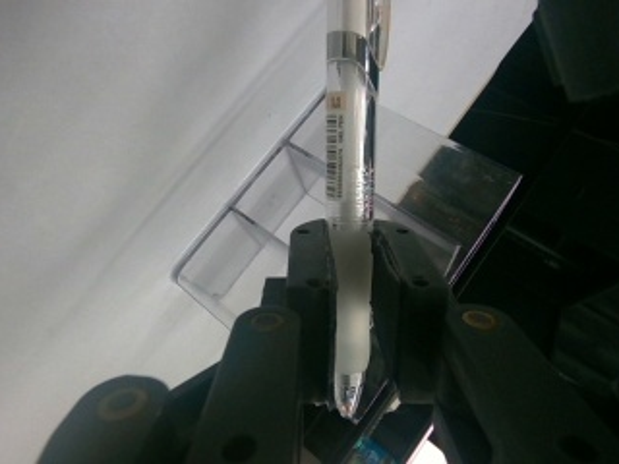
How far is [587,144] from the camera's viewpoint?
1579 mm

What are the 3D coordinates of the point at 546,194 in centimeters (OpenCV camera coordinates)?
(91.5, -14.6, 160.9)

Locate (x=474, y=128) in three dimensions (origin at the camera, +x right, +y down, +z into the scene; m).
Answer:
(0.664, -0.416, 1.679)

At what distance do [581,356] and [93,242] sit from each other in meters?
2.454

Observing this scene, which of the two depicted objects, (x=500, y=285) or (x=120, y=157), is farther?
(x=500, y=285)

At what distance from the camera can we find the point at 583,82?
80 mm

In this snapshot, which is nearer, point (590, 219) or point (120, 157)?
point (120, 157)

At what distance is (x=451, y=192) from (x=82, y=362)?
0.170 metres

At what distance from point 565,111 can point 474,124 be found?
34.4 cm

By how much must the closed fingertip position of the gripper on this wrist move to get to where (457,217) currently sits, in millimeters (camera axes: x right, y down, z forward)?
(51, -12, 59)

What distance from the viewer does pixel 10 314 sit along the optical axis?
133mm

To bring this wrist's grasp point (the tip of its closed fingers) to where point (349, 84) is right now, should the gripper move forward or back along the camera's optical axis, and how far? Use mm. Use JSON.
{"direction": "back", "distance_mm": 34}

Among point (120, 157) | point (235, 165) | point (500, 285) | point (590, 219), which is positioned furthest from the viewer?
point (500, 285)

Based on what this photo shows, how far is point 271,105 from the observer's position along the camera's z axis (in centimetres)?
18.2

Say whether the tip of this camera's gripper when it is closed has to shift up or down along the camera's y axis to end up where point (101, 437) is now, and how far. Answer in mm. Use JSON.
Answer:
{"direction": "down", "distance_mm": 18}

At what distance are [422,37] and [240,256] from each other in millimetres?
182

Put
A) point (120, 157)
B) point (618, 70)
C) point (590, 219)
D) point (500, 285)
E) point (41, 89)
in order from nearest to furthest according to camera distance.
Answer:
point (618, 70) < point (41, 89) < point (120, 157) < point (590, 219) < point (500, 285)

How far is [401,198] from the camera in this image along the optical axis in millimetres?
180

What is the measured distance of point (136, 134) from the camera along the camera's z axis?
0.438ft

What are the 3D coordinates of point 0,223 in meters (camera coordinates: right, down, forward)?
(-0.084, -0.002, 0.114)

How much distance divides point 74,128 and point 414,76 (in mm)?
241

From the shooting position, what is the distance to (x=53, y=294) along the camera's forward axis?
0.143 m

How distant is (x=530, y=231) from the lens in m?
1.896

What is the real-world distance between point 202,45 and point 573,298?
219.4 centimetres

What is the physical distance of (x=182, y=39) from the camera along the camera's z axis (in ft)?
0.420

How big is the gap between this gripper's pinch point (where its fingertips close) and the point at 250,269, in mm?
144

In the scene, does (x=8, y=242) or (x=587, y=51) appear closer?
(x=587, y=51)
